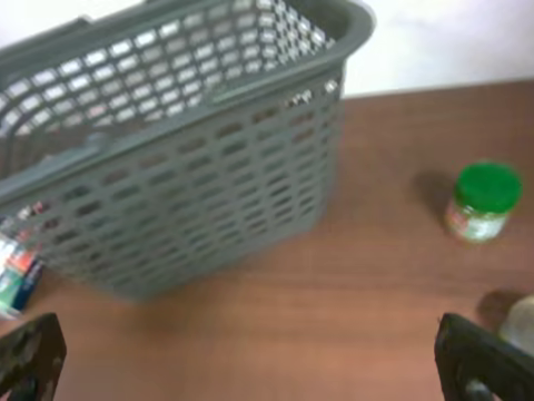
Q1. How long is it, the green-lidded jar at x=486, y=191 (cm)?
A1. approx. 10.1 centimetres

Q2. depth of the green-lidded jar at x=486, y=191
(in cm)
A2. approx. 41.1 centimetres

